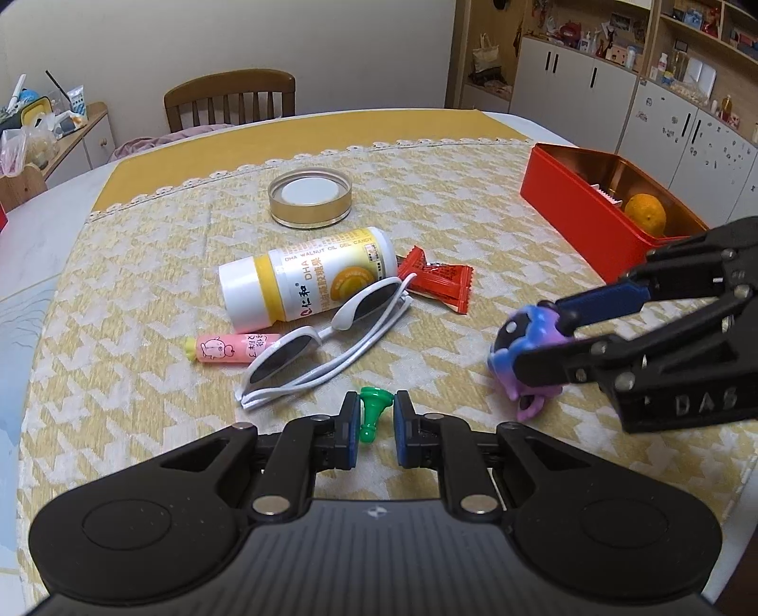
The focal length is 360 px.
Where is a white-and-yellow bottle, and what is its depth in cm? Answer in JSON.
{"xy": [308, 280], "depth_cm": 19.9}
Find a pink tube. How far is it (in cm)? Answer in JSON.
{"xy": [232, 348], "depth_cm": 19.0}
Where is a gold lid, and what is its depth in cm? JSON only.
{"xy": [311, 197], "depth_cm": 29.5}
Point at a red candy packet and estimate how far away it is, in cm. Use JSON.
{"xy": [441, 285], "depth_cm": 23.2}
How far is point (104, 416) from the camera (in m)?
0.165
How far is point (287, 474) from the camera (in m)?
0.071
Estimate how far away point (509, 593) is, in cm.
3.7
